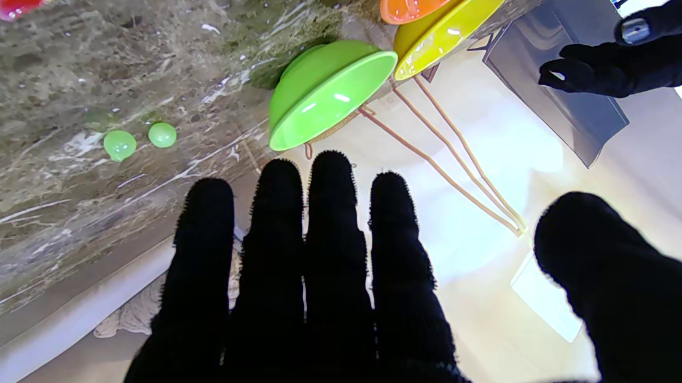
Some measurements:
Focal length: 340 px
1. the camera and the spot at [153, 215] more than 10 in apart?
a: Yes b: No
a
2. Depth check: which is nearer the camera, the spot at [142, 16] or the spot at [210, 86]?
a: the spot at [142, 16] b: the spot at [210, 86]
a
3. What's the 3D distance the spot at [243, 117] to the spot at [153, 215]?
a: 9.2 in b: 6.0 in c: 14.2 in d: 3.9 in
a
